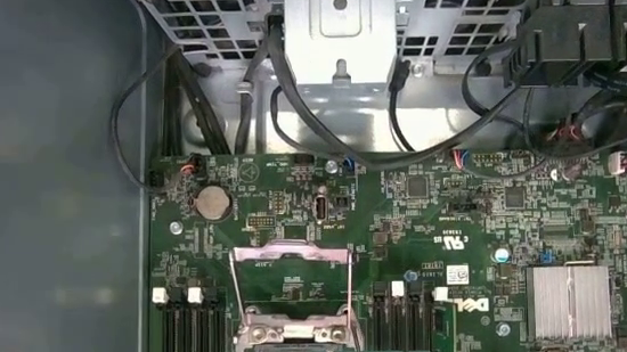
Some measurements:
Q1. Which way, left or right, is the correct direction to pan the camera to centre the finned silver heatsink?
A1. Right.

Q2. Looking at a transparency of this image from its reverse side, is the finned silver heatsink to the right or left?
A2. Left.

